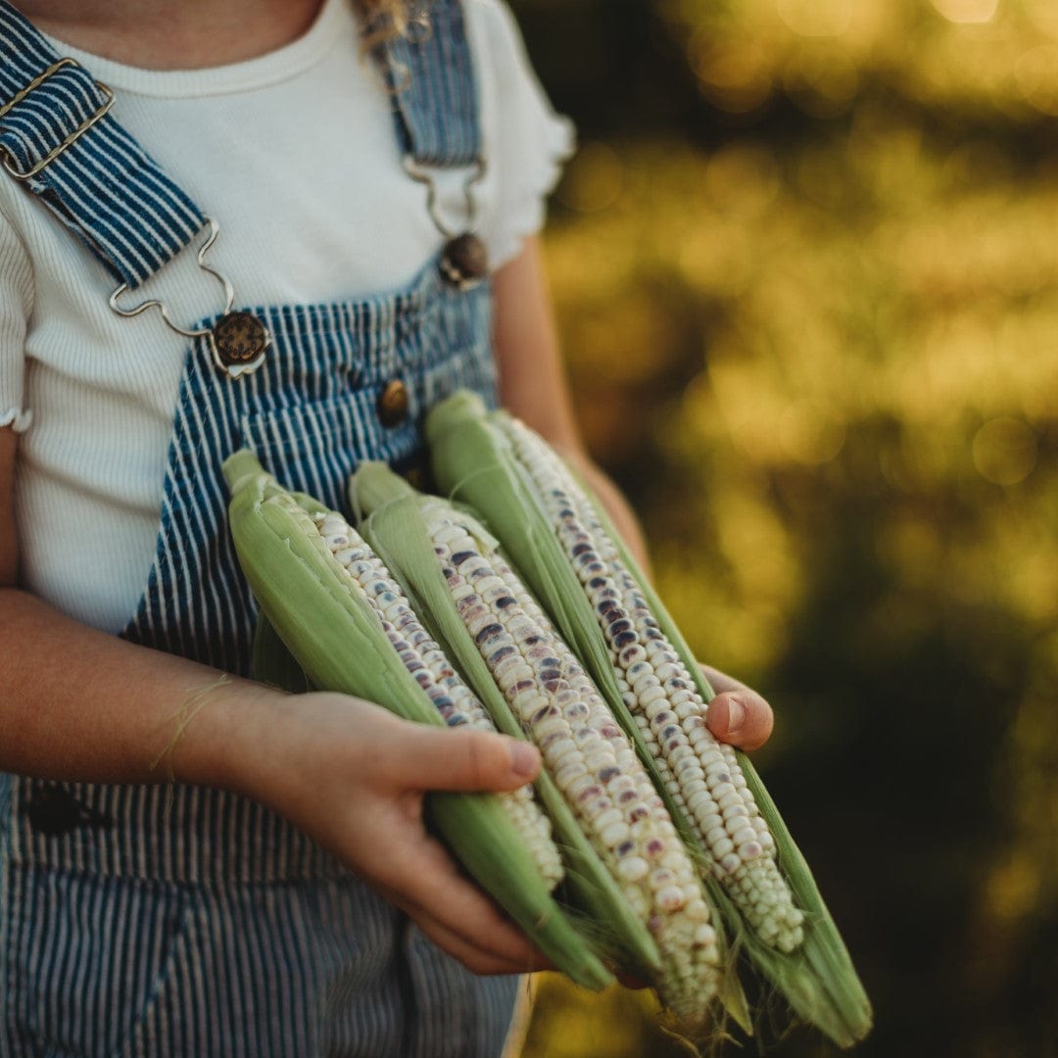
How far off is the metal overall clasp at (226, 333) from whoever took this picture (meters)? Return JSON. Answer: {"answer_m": 0.435}
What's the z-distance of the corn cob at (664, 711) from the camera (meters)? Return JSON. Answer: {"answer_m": 0.413}
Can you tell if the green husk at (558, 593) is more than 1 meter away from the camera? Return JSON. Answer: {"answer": false}
